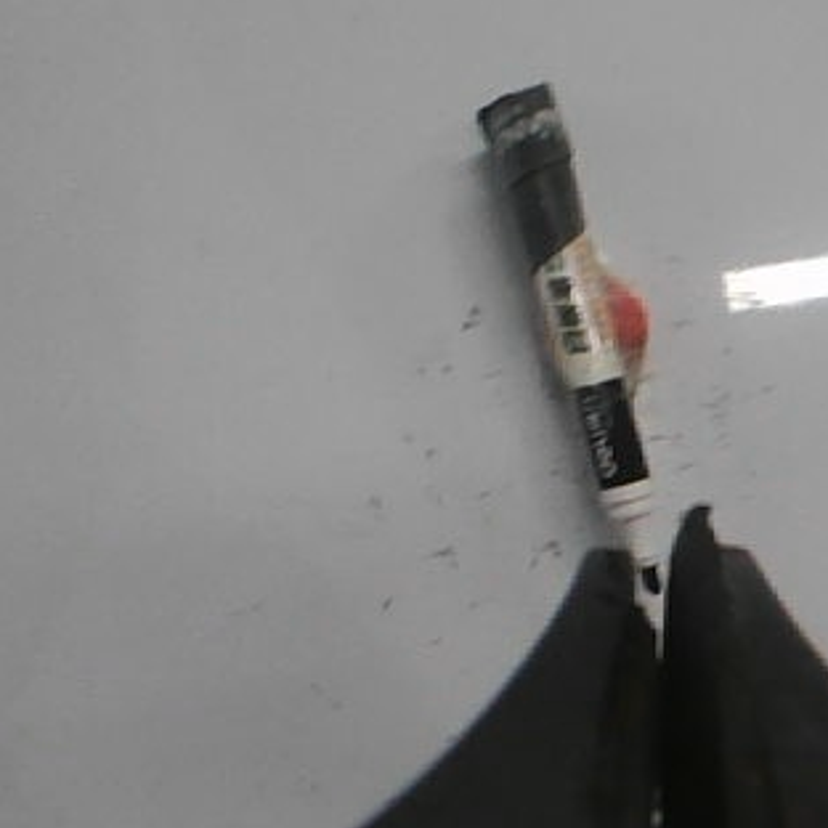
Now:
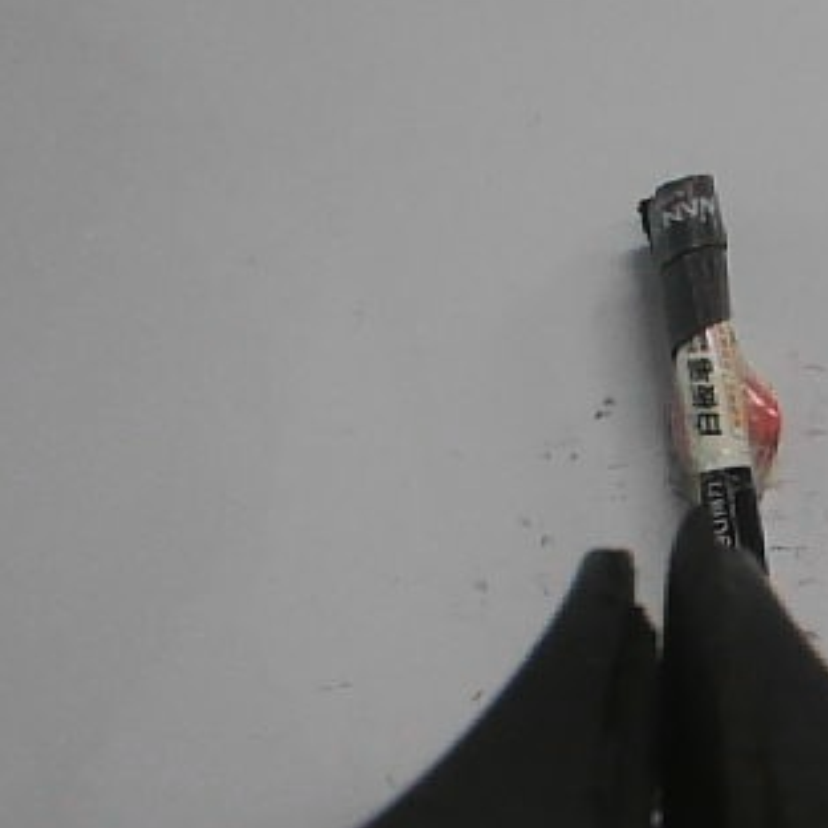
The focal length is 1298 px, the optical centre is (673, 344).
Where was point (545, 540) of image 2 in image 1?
[430, 453]
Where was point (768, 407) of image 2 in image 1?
[632, 306]
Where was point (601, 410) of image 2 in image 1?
[467, 321]
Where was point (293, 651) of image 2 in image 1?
[198, 587]
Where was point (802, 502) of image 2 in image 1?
[674, 393]
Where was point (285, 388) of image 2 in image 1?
[141, 331]
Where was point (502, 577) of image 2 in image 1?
[393, 495]
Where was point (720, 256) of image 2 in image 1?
[568, 169]
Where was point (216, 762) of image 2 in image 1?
[142, 697]
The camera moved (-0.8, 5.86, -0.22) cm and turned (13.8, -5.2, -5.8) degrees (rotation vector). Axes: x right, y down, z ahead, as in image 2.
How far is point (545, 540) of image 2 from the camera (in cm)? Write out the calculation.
Same point in image 1: (430, 453)
Lens distortion: small
Without the rotation = (430, 453) rotated by (-13.8, 5.2, 5.8) degrees = (515, 756)
Disparity in y = 756 - 540 = 216 px
Pixels from centre = 756 - 344 = 412 px
Depth = (focal length × move down - pixels from centre × move ahead) / disparity = (1298 × 5.86 - 412 × (-0.22)) / 216 = (7606.28 - (-90.64)) / 216 = 7696.92 / 216 = 35.6 cm
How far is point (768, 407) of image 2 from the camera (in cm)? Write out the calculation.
Same point in image 1: (632, 306)
Lens distortion: small
Without the rotation = (632, 306) rotated by (-13.8, 5.2, 5.8) degrees = (739, 625)
Disparity in y = 625 - 407 = 218 px
Pixels from centre = 625 - 344 = 281 px
Depth = (focal length × move down - pixels from centre × move ahead) / disparity = (1298 × 5.86 - 281 × (-0.22)) / 218 = (7606.28 - (-61.82)) / 218 = 7668.1 / 218 = 35.2 cm
